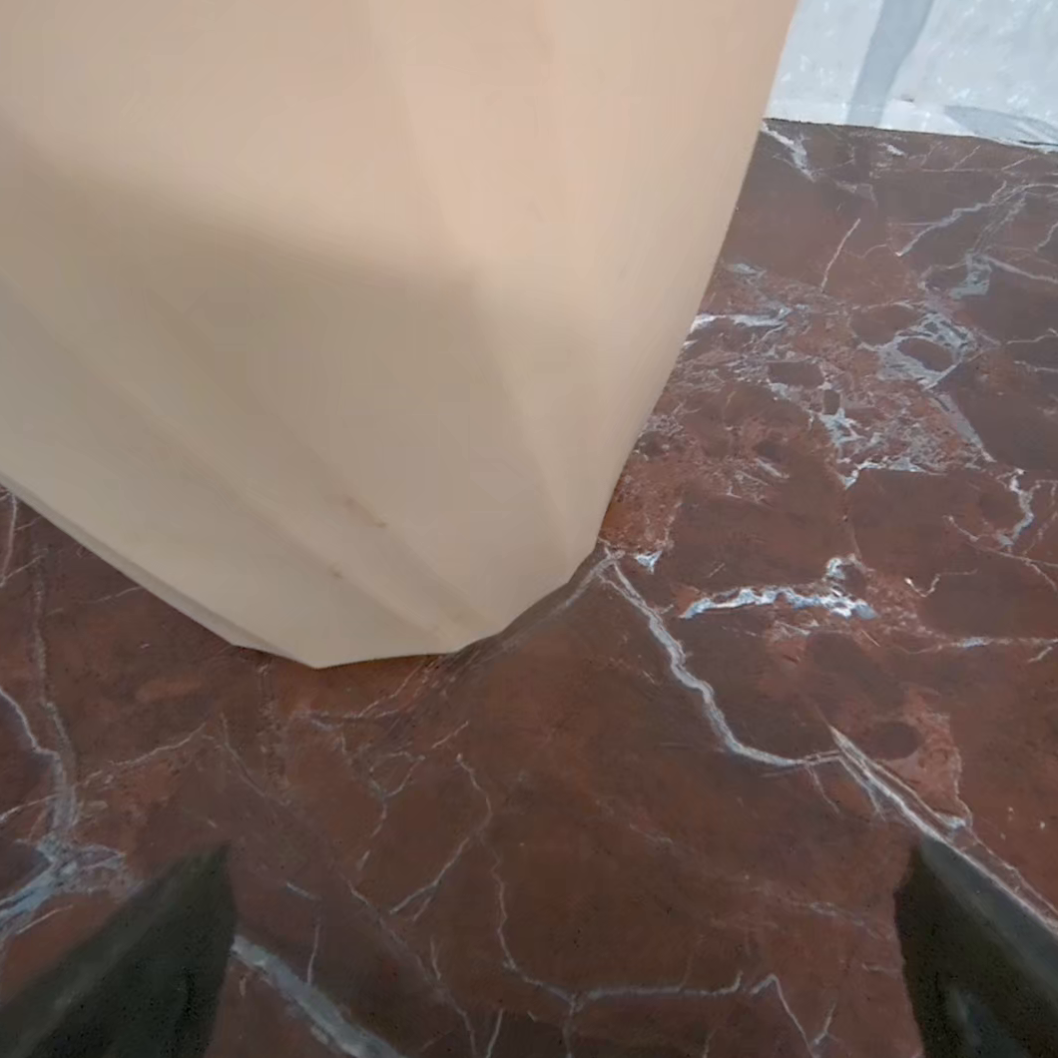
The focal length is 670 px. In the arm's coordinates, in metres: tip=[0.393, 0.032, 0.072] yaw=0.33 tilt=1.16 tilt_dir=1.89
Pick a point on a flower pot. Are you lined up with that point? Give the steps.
Flower pot: at (231, 268)
Where the gripper would land if lowered vertically: (557, 953)
Offset right in the image ≈ -0.034 m
Offset up in the image ≈ 0.038 m
Image right, in the arm's axes = (cos(yaw), sin(yaw)) = (cos(0.33), sin(0.33)) = (0.946, 0.324)
Image up, in the arm's axes = (-sin(yaw), cos(yaw)) = (-0.324, 0.946)
Move = offset right × image right + offset up × image up = -0.034 × (0.946, 0.324) + 0.038 × (-0.324, 0.946) = (-0.044, 0.025) m
New position = tip + move = (0.393, 0.032) + (-0.044, 0.025) = (0.349, 0.057) m
Length of the move = √((-0.044)² + 0.025²) = 0.051 m
Lined up (within 0.02 m)? 0.051 ≥ 0.02, so no
